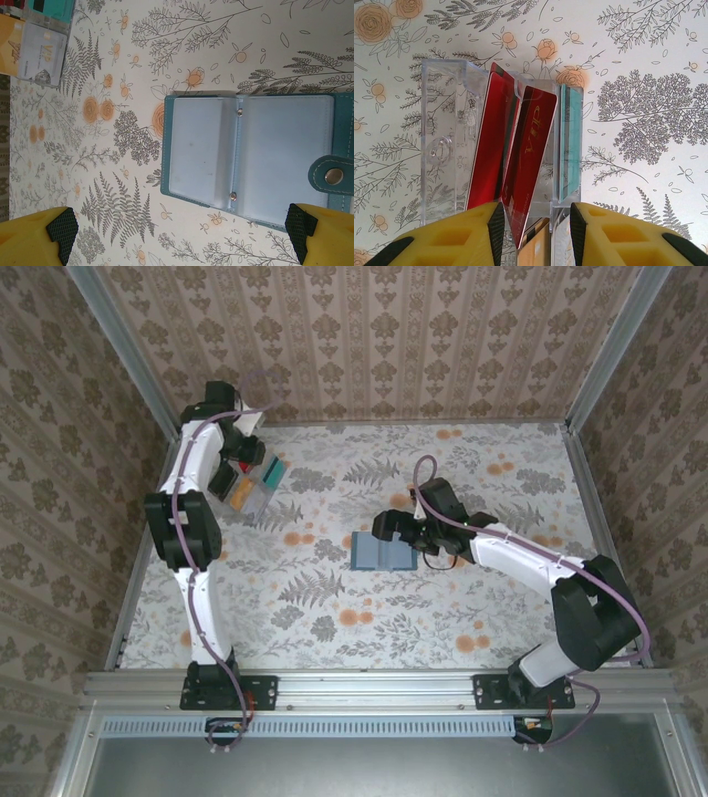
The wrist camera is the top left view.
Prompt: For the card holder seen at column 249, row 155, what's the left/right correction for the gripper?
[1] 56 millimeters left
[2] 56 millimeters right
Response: [2] 56 millimeters right

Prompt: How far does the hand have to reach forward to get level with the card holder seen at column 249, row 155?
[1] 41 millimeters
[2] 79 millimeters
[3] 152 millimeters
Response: [2] 79 millimeters

